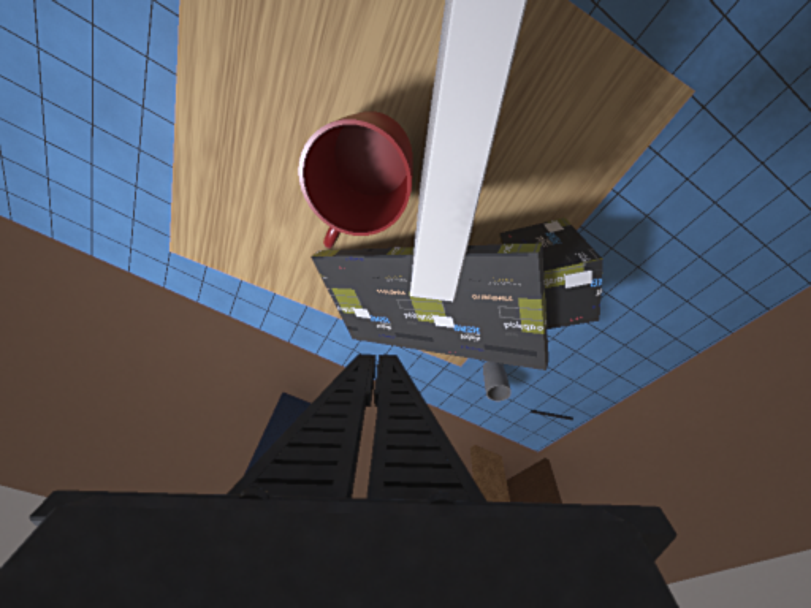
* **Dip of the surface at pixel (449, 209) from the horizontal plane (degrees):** 0
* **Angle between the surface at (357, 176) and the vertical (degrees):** 89
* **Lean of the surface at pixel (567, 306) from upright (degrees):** 90
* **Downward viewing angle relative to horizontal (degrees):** 54
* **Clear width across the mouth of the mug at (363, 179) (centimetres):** 7.7
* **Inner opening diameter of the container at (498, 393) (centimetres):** 3.0
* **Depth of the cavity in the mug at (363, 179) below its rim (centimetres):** 8.6
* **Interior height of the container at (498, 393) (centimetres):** 4.0
